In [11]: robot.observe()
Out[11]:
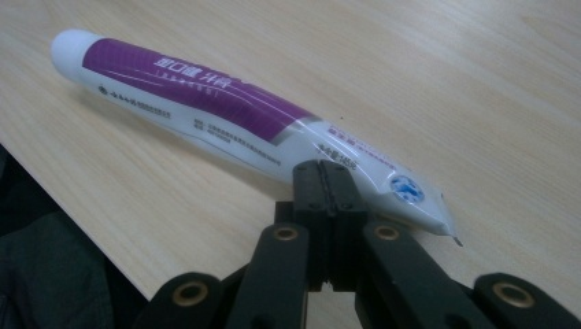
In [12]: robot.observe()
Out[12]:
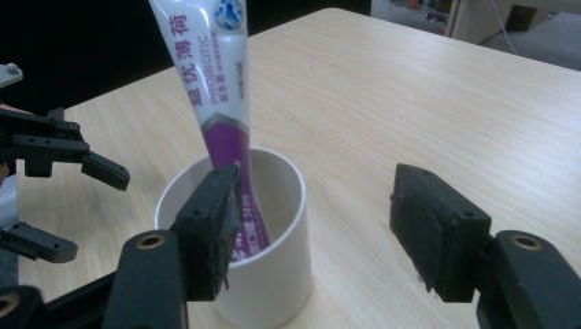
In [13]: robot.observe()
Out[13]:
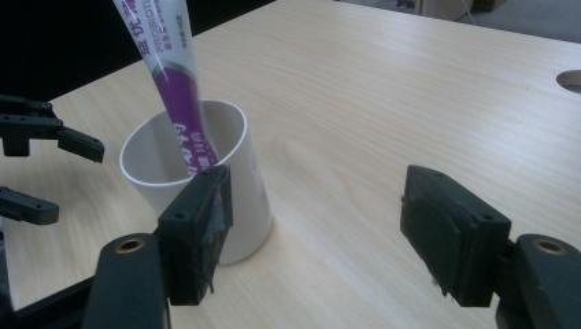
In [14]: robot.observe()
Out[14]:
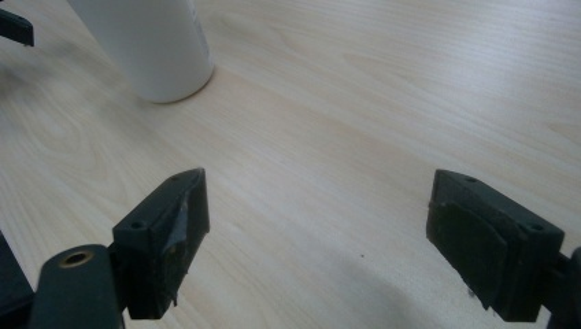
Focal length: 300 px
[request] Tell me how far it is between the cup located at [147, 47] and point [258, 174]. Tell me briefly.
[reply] About 11.5 centimetres.
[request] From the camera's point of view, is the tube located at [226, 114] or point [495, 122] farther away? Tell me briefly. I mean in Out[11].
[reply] Point [495, 122], I'd say.
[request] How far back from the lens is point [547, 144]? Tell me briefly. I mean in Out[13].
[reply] Close to 25.4 centimetres.
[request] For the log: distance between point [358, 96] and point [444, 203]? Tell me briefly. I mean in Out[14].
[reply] My estimate is 13.9 centimetres.
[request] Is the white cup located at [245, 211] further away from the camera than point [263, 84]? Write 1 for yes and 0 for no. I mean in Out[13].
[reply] 0
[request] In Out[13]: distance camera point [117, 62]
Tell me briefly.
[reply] It's roughly 59.2 centimetres from the lens.
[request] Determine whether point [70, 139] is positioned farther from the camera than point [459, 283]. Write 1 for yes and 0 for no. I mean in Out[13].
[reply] 1
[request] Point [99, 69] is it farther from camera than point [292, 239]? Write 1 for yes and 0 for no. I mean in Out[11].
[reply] 1
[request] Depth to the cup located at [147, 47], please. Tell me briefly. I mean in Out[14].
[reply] The cup located at [147, 47] sits about 19.9 centimetres away.
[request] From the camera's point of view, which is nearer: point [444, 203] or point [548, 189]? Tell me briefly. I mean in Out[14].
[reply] Point [444, 203], by the look of it.
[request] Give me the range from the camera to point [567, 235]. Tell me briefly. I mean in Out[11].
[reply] Roughly 12.9 centimetres from the viewpoint.
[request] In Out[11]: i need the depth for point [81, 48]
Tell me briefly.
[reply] Depth: 13.7 centimetres.
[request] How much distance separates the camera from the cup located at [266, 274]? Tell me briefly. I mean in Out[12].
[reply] The depth is 13.8 centimetres.
